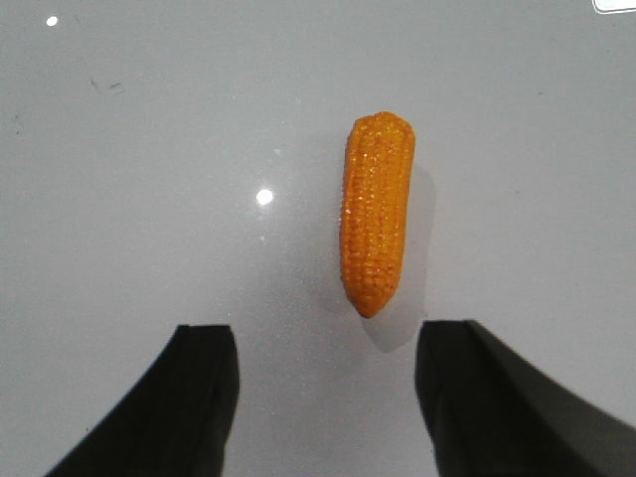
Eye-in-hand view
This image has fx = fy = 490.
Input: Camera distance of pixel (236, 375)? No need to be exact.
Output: In camera coordinates, pixel (236, 375) has a depth of 4in.
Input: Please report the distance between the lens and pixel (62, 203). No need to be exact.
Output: Pixel (62, 203) sits 15in from the camera.
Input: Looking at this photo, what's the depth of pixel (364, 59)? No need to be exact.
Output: The camera is separated from pixel (364, 59) by 16in.
